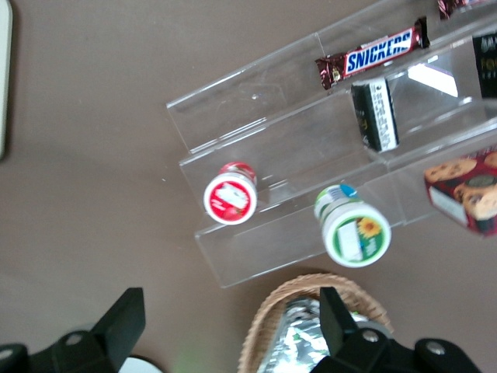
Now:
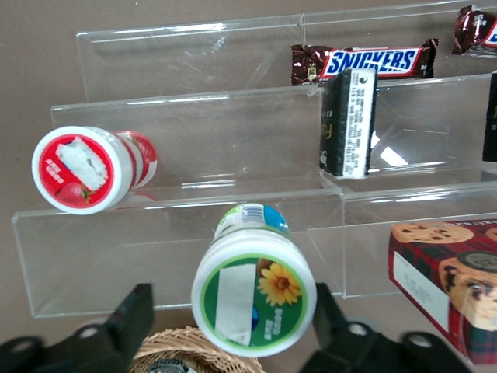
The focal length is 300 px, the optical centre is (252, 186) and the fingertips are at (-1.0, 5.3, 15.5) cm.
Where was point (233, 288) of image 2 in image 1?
[346, 236]
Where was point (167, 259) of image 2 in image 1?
[289, 234]
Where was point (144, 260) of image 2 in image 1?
[275, 238]
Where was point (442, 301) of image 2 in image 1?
[461, 209]
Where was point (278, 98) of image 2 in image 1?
[320, 107]
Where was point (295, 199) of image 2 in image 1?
[356, 174]
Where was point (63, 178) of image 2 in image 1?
[224, 207]
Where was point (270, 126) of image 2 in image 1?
[321, 127]
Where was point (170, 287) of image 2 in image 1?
[297, 249]
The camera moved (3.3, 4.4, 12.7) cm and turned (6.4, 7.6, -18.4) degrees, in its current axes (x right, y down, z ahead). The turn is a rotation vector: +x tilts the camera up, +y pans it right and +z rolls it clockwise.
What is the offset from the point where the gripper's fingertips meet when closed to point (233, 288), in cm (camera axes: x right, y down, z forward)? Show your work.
In image 1: (346, 236)
Lens distortion: small
Without the rotation = (346, 236) rotated by (-6.4, -7.6, 18.4) degrees = (281, 290)
Parallax in x = 281 − 233 = 48 px
Pixels from centre = 281 − 252 = 29 px
Depth = (focal length × move right − pixels from centre × move ahead) ÷ parallax = (300 × 3.3 − 29 × 12.7) ÷ 48 = (990 − 368.3) ÷ 48 = 621.7 ÷ 48 = 13.0 cm
Right of the camera = (x − centre x) × depth ÷ focal length = (233 − 252) × 13.0 ÷ 300 = -0.8 cm
Down from the camera = (y − centre y) × depth ÷ focal length = (288 − 186) × 13.0 ÷ 300 = 4.4 cm
From the fingertips = (right, down, depth) − fingertips = (-0.8, 4.4, 13.0) − (-1.0, 5.3, 15.5) = (0.2, -0.9, -2.5) cm
Between the fingers? maybe
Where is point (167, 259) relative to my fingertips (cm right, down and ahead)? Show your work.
In image 1: (289, 234)
Lens distortion: small
Without the rotation = (289, 234) rotated by (-6.4, -7.6, 18.4) degrees = (227, 271)
Parallax in x = 227 − 167 = 60 px
Pixels from centre = 227 − 252 = -25 px
Depth = (focal length × move right − pixels from centre × move ahead) ÷ parallax = (300 × 3.3 − (-25) × 12.7) ÷ 60 = (990 − (-317.5)) ÷ 60 = 1307.5 ÷ 60 = 21.8 cm
Right of the camera = (x − centre x) × depth ÷ focal length = (167 − 252) × 21.8 ÷ 300 = -6.2 cm
Down from the camera = (y − centre y) × depth ÷ focal length = (259 − 186) × 21.8 ÷ 300 = 5.3 cm
From the fingertips = (right, down, depth) − fingertips = (-6.2, 5.3, 21.8) − (-1.0, 5.3, 15.5) = (-5.2, 0.0, 6.3) cm
Between the fingers? no
